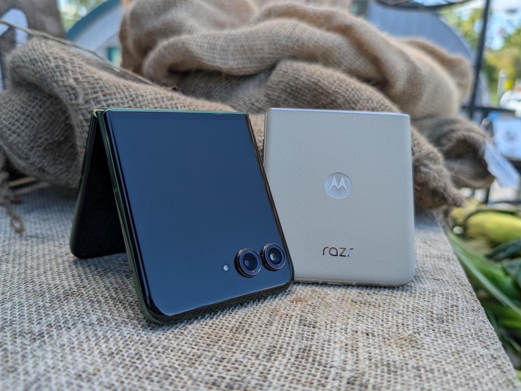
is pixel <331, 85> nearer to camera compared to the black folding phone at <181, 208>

no

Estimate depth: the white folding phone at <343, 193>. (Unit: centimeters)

Maybe 30.7 centimeters.

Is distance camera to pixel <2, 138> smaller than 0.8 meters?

yes

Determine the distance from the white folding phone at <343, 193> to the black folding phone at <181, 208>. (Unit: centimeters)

8.0 centimeters

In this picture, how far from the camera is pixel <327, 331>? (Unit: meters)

I'd say 0.260 meters.

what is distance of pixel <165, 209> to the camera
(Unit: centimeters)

Depth: 27.1 centimeters.

